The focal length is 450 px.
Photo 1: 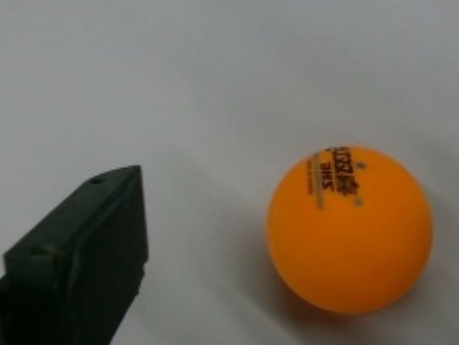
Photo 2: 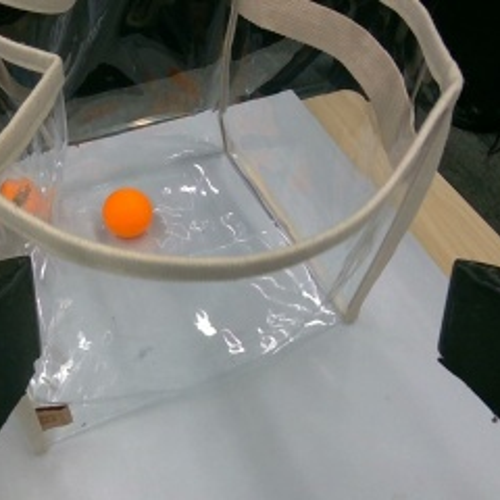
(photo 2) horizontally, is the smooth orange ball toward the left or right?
Left.
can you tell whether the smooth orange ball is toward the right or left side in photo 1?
Right.
